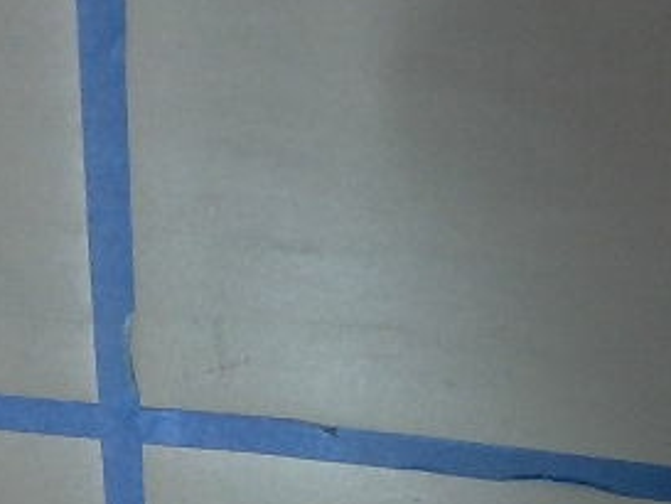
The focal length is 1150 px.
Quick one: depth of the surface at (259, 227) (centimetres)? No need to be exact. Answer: 26 cm
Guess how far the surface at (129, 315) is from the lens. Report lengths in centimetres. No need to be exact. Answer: 27 cm
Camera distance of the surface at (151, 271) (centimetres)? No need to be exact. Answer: 27 cm
